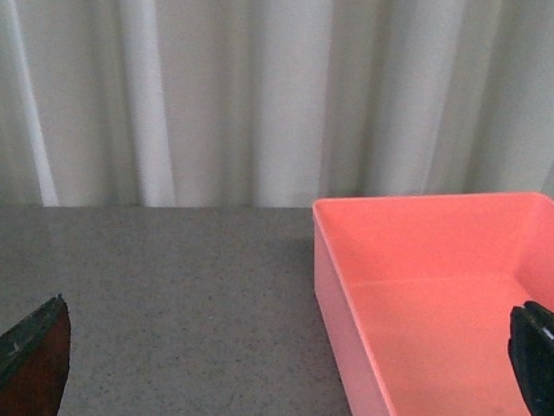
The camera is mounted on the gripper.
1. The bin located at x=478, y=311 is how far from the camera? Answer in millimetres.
It's 544 mm away.
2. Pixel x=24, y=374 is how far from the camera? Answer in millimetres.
It's 81 mm away.
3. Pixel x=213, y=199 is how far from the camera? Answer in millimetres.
It's 736 mm away.
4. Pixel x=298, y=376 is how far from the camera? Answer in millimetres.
It's 463 mm away.
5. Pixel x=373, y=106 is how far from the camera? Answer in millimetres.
It's 702 mm away.
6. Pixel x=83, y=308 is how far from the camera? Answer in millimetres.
It's 526 mm away.
